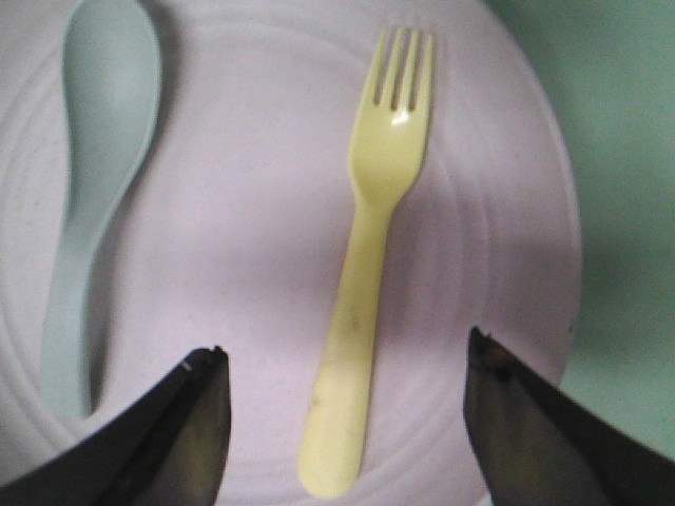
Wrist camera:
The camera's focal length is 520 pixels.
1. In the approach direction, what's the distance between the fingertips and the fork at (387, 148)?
7.7 centimetres forward.
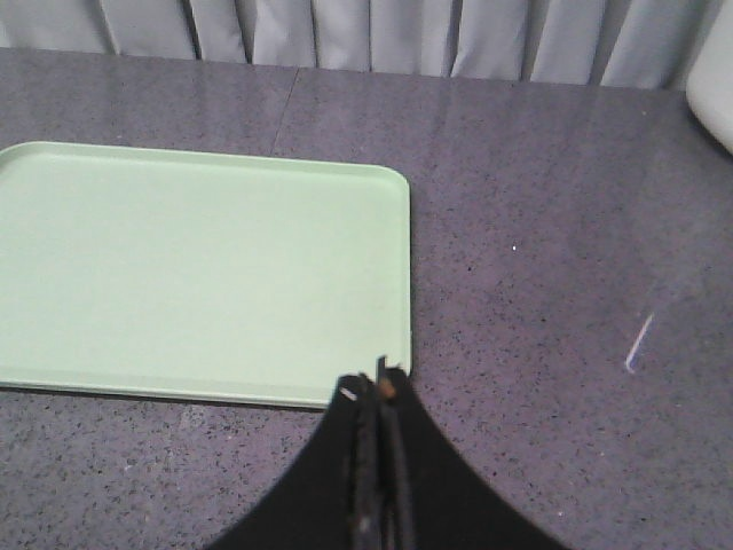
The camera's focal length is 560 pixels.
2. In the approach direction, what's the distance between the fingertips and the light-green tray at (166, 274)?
29.0 centimetres forward.
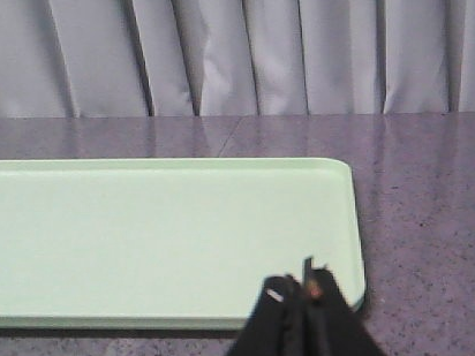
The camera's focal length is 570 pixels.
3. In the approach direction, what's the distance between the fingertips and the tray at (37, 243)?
26.2 centimetres forward.
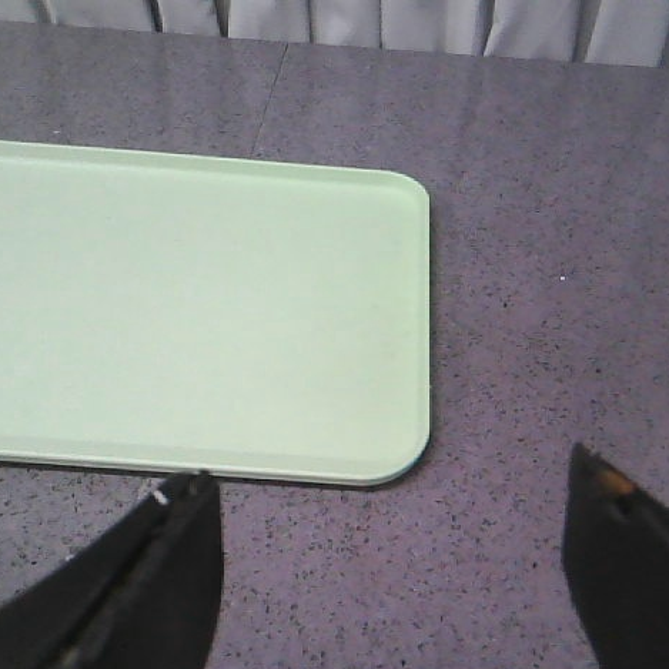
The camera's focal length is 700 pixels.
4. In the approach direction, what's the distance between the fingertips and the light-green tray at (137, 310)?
28.7 centimetres forward.
